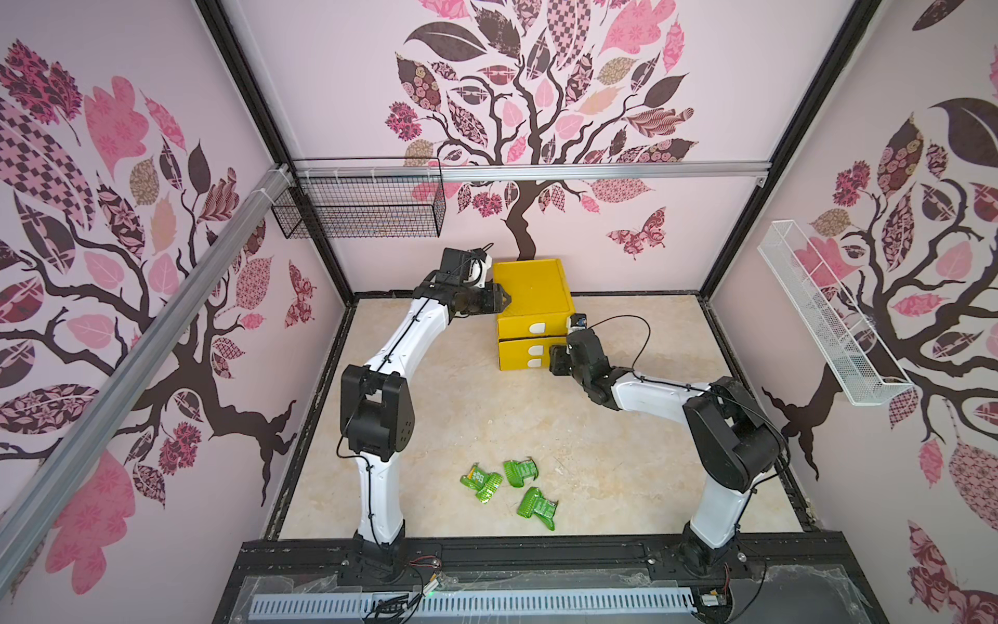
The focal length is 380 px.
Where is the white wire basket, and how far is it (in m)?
(866, 369), 0.664 m
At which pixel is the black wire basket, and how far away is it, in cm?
(324, 199), 106.7 cm
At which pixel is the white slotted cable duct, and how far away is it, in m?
(373, 606), 0.731 m
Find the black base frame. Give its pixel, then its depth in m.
(802, 578), 0.733 m
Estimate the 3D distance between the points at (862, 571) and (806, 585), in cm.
12.2
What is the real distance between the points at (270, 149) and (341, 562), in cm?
91.3
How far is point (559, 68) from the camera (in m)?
0.80
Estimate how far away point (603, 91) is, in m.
0.83
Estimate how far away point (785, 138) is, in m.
0.88
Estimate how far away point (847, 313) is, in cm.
76.1
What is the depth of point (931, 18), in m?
0.61
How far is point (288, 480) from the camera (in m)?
0.92
